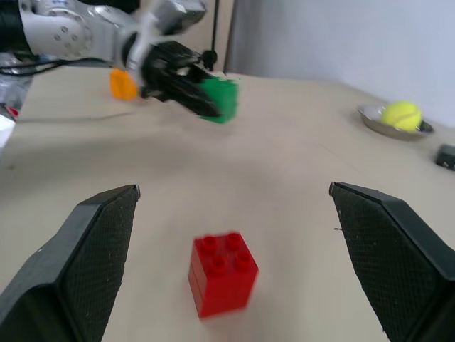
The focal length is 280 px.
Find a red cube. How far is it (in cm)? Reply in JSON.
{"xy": [221, 273], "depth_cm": 15.6}
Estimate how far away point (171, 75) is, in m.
0.293
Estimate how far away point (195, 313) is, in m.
0.180
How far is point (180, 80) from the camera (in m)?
0.291
